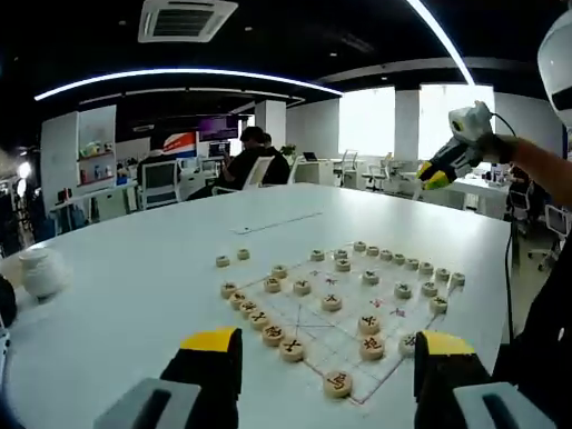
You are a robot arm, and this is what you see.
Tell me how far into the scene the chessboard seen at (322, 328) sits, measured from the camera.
around 25.5 centimetres
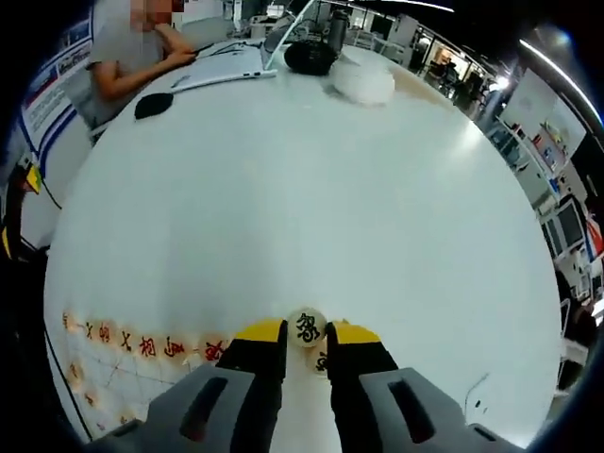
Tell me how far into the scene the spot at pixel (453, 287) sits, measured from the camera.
around 16.6 centimetres
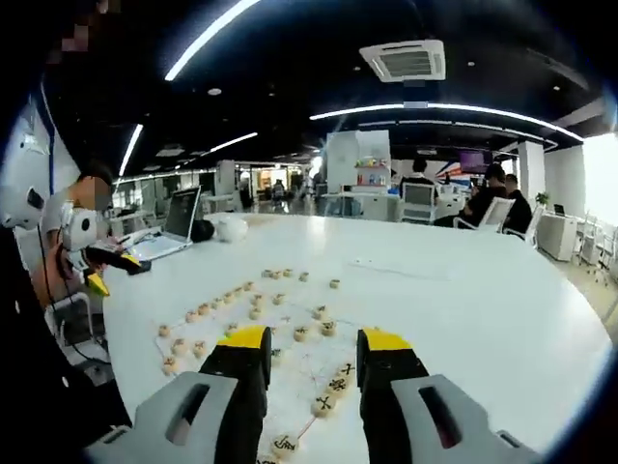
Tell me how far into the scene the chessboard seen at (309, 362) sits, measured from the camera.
around 22.7 centimetres
